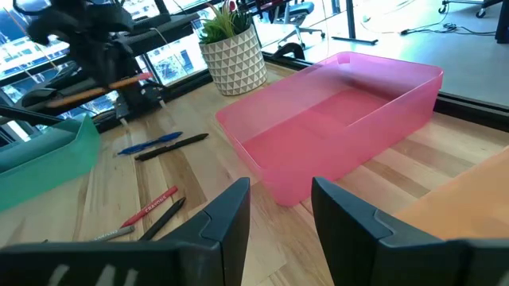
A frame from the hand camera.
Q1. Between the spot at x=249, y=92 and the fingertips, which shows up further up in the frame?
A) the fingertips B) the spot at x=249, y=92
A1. B)

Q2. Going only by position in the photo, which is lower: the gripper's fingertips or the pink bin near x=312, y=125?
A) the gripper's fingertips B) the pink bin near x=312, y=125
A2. A)

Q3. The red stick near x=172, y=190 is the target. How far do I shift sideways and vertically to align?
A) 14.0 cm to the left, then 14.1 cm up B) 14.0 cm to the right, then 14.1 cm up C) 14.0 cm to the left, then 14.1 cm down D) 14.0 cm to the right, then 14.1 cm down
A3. C)

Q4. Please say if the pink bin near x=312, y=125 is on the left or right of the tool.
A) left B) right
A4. B)

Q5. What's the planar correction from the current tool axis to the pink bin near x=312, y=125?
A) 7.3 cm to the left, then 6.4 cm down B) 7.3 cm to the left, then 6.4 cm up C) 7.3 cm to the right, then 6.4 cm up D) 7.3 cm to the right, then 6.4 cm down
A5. D)

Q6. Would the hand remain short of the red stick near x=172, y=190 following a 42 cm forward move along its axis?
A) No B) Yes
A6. A)

